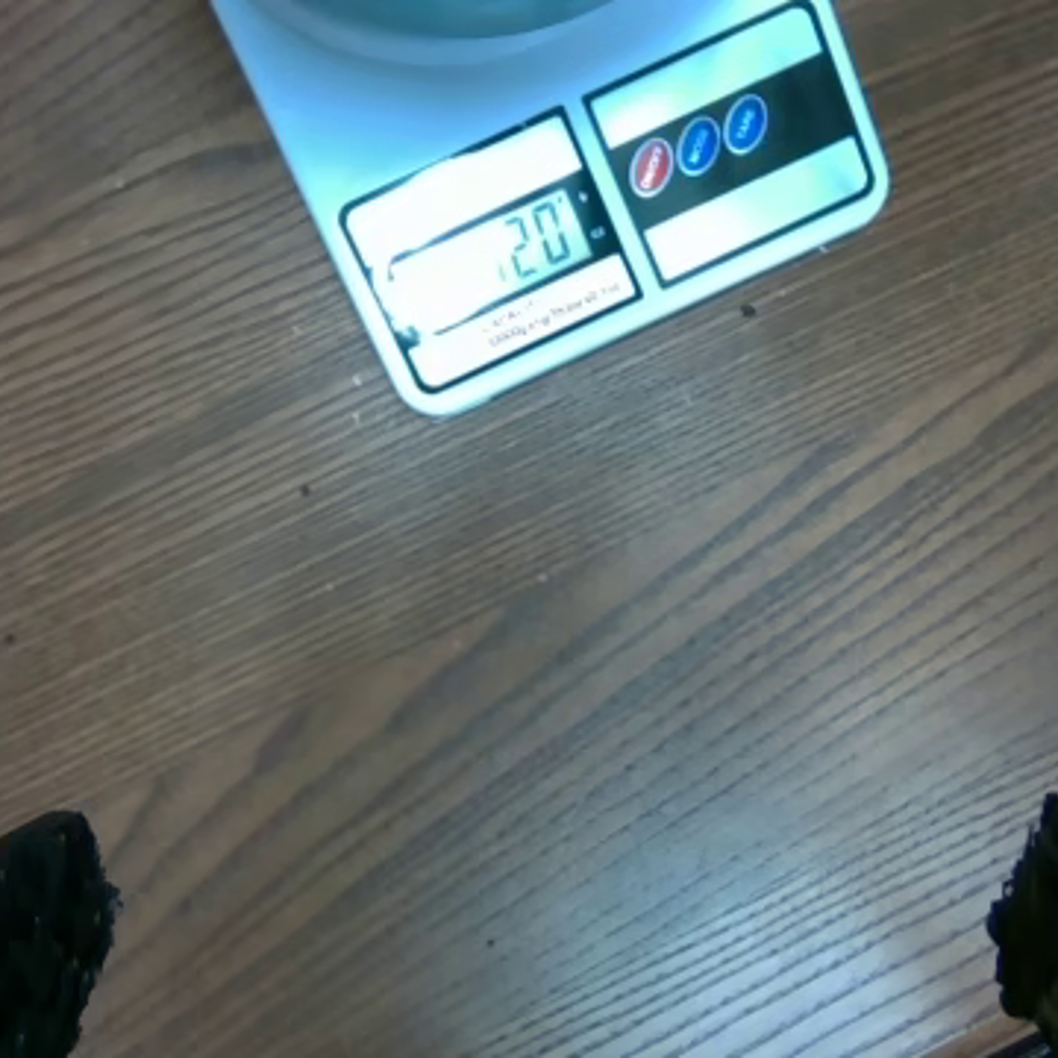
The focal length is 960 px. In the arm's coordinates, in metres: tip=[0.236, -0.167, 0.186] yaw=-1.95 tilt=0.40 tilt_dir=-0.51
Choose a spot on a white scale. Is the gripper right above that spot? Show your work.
White scale: at (562, 174)
Going straight down, the gripper lands at: (537, 604)
Offset right in the image ≈ 0.006 m
Offset up in the image ≈ 0.121 m
Image right, in the arm's axes = (cos(yaw), sin(yaw)) = (cos(-1.95), sin(-1.95)) = (-0.370, -0.929)
Image up, in the arm's axes = (-sin(yaw), cos(yaw)) = (0.929, -0.370)
Move = offset right * image right + offset up * image up = 0.006 * (-0.370, -0.929) + 0.121 * (0.929, -0.370) = (0.110, -0.050) m
Goal = tip + move = (0.236, -0.167) + (0.110, -0.050) = (0.346, -0.217) m
Distance to move = sqrt(0.110^2 + (-0.050)^2) = 0.121 m
Lined up (within 0.02 m)? 0.121 >= 0.02, so no
